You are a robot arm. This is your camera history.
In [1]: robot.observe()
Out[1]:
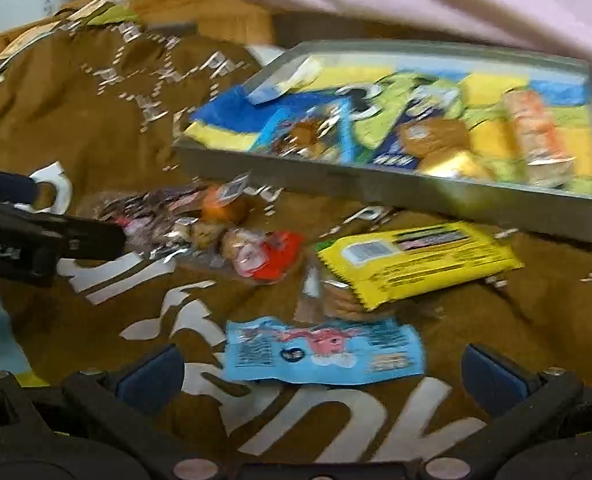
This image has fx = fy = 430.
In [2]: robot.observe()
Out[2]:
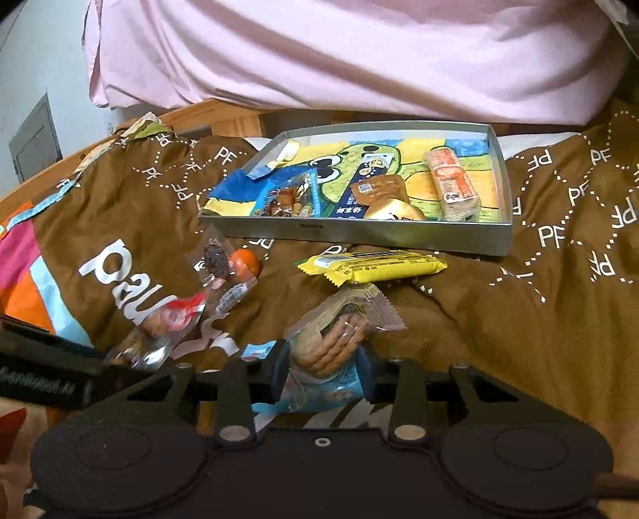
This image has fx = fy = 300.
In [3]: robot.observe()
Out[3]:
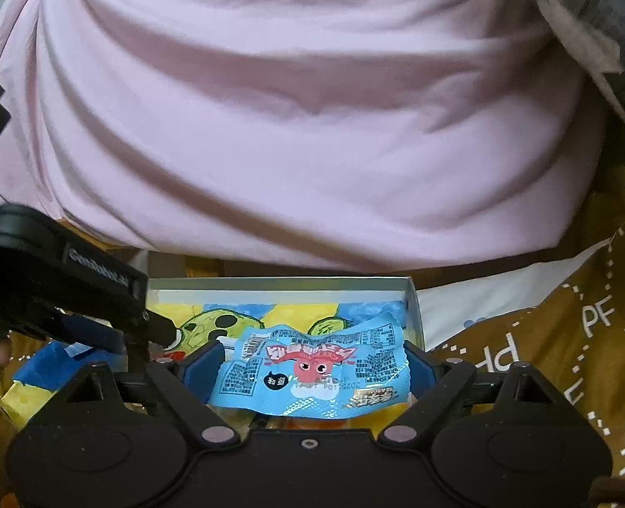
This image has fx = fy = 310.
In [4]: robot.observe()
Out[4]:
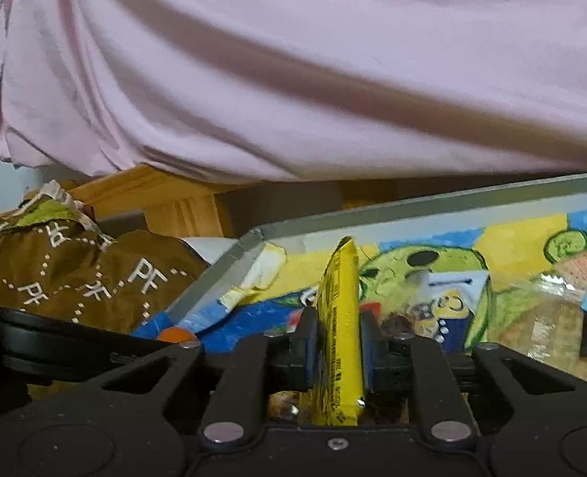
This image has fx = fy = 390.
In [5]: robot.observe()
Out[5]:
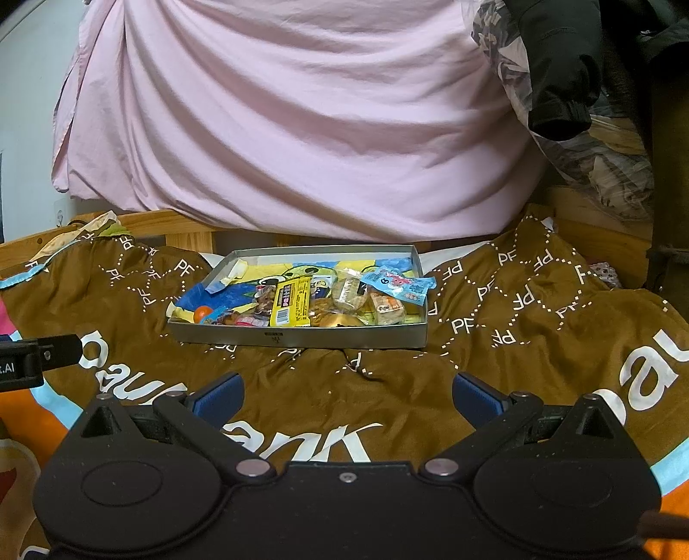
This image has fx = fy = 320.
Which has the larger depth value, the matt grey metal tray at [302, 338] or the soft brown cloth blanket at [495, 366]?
Of the matt grey metal tray at [302, 338] and the soft brown cloth blanket at [495, 366], the one sitting further away is the matt grey metal tray.
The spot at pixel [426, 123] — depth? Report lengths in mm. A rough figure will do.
Judging by eye, the spot at pixel [426, 123] is 543 mm from the camera.
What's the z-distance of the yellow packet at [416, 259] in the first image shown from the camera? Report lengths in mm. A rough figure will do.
The yellow packet at [416, 259] in the first image shown lies at roughly 211 mm from the camera.
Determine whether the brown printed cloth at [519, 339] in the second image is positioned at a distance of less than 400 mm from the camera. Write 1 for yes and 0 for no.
1
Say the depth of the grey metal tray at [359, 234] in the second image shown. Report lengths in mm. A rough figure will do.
From the lens, the grey metal tray at [359, 234] in the second image shown is about 274 mm away.
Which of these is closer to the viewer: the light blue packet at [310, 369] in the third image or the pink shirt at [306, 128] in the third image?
Of the light blue packet at [310, 369] in the third image and the pink shirt at [306, 128] in the third image, the camera is closer to the light blue packet.
